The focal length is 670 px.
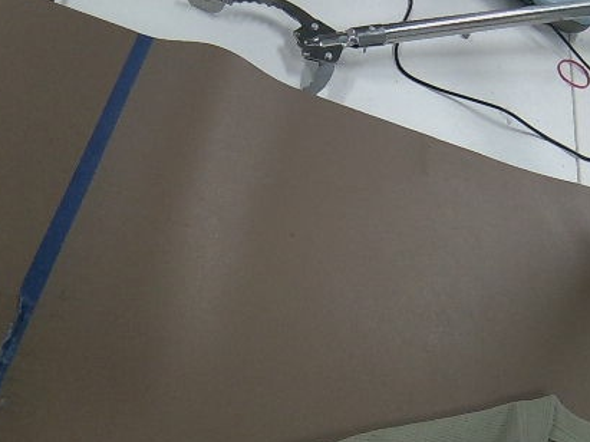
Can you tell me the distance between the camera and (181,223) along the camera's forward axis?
381 mm

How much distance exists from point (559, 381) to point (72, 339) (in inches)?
10.95

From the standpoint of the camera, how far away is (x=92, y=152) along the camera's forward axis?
1.279 feet

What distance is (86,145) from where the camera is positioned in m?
0.39

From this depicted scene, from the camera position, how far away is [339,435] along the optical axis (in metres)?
0.34

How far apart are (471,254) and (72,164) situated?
24.6 centimetres

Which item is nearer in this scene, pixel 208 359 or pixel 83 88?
pixel 208 359

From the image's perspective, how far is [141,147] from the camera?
401mm

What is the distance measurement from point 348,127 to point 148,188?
0.14m

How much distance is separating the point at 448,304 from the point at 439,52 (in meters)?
0.38

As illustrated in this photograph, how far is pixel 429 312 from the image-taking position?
0.39m

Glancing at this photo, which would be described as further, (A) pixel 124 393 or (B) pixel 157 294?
(B) pixel 157 294

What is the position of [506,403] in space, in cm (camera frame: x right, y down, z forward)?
(12.2, 10.6, 37.3)

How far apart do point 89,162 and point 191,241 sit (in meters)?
0.07

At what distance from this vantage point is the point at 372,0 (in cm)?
71.1

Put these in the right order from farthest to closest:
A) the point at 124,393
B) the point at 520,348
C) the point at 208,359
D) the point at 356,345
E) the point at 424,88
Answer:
the point at 424,88 > the point at 520,348 > the point at 356,345 > the point at 208,359 > the point at 124,393

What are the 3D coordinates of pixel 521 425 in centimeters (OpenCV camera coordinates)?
(12.9, 11.6, 36.4)

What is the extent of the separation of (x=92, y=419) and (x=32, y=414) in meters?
0.03

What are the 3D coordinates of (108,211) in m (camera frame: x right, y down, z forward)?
(-0.101, -0.005, 0.373)

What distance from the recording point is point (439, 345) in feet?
1.26

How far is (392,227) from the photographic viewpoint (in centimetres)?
42.0

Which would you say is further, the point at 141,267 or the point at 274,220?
the point at 274,220

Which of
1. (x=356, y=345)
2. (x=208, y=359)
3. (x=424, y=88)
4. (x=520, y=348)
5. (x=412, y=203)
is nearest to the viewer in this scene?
(x=208, y=359)
